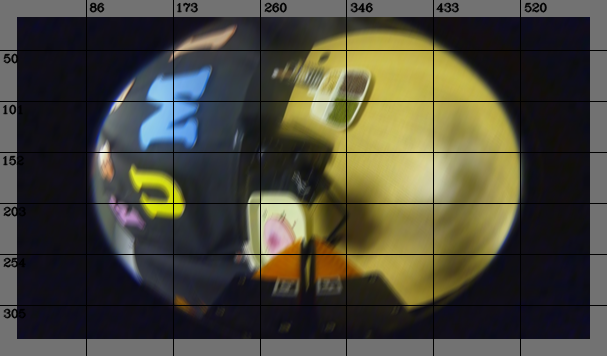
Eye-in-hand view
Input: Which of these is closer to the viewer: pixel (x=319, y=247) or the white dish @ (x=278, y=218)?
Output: pixel (x=319, y=247)
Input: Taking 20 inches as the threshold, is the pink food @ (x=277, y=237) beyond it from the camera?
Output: no
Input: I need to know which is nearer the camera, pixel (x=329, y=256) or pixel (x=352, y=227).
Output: pixel (x=329, y=256)
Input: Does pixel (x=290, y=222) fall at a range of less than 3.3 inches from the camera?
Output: no
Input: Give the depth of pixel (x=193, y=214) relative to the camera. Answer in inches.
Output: approximately 22.1 inches
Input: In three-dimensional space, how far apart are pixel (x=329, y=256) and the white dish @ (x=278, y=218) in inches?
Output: approximately 4.1 inches
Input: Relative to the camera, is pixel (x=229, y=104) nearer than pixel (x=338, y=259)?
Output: no
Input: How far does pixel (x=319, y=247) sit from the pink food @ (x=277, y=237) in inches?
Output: approximately 3.8 inches
